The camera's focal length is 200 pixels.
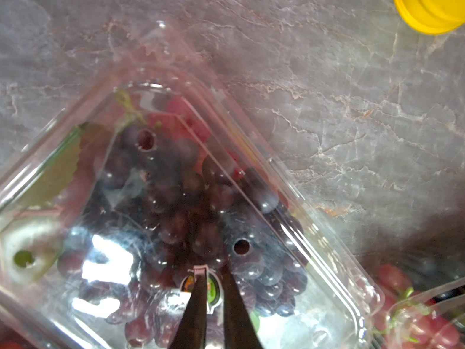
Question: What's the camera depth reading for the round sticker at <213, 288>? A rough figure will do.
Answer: 0.09 m.

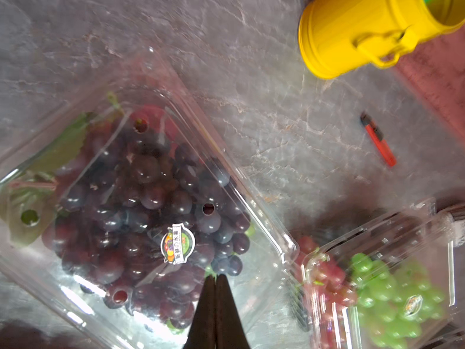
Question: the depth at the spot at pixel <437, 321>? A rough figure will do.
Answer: 0.28 m.

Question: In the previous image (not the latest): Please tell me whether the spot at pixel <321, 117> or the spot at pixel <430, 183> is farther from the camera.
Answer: The spot at pixel <430, 183>.

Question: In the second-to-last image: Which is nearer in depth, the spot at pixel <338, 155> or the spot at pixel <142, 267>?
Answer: The spot at pixel <142, 267>.

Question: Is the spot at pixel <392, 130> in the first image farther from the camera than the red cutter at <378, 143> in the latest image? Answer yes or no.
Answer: No.

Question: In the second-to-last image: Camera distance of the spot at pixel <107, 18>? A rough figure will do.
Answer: 0.14 m.

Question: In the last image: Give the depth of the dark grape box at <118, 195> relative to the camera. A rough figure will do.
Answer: 0.12 m.

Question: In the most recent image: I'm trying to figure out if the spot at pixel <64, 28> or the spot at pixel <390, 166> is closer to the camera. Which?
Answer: The spot at pixel <64, 28>.

